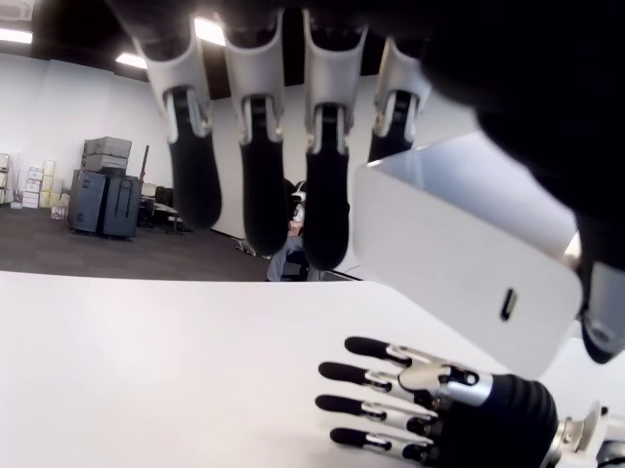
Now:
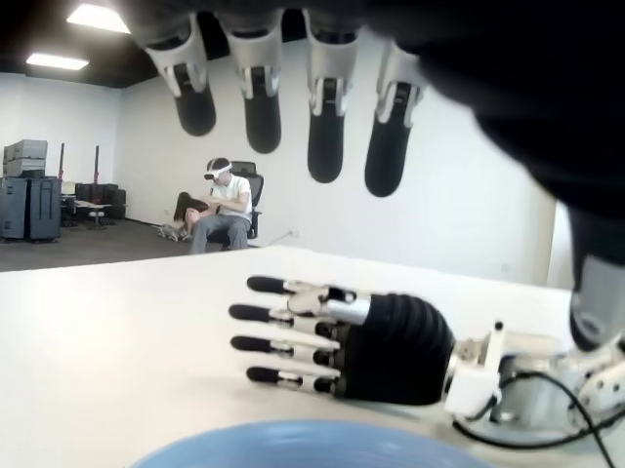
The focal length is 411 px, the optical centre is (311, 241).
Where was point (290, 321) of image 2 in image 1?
[387, 385]
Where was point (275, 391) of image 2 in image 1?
[359, 453]
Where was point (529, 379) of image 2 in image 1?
[618, 464]
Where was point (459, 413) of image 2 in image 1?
out of view
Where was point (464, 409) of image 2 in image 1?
out of view
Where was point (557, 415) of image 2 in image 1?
out of view
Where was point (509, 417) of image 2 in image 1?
out of view
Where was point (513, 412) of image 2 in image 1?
out of view
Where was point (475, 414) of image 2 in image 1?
out of view
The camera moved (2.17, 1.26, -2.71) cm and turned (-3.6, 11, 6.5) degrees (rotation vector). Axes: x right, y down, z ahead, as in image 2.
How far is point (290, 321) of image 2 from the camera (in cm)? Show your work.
In image 1: (387, 385)
Lens distortion: too large to triangulate
Depth by eye ≈ 24.8 cm
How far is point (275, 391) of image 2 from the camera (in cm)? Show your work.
In image 1: (359, 453)
Lens distortion: too large to triangulate
Depth by eye ≈ 24.7 cm
